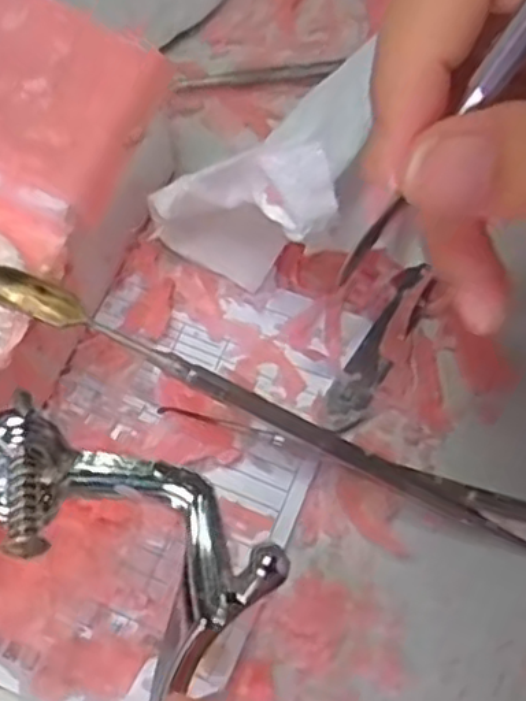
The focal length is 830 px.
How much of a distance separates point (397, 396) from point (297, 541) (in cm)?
5.5

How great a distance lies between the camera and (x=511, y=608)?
24.2 cm

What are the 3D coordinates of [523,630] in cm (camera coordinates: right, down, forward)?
(7.5, 8.1, 23.9)

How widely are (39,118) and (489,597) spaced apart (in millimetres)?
186

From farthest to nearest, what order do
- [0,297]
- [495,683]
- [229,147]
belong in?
[229,147] > [495,683] > [0,297]

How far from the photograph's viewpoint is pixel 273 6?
1.049 feet

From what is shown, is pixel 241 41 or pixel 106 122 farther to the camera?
pixel 241 41

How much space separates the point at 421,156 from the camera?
0.131 meters

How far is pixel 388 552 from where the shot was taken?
24.5 cm

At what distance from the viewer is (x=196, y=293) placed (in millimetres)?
269

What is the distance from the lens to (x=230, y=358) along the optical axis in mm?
265

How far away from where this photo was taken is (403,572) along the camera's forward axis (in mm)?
243

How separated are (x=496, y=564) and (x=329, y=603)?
0.053 m

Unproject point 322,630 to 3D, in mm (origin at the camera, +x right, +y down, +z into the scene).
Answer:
(17, 79, 231)

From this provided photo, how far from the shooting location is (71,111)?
22.4 centimetres

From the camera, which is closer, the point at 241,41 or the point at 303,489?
the point at 303,489

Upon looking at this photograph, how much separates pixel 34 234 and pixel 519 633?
176mm

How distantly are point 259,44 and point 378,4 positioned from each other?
0.149 ft

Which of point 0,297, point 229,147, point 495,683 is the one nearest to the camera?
point 0,297

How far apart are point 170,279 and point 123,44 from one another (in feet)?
0.235

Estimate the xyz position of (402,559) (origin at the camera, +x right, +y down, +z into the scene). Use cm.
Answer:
(4.1, 6.2, 24.5)

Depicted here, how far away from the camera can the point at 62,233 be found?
221 millimetres

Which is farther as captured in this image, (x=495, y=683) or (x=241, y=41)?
(x=241, y=41)
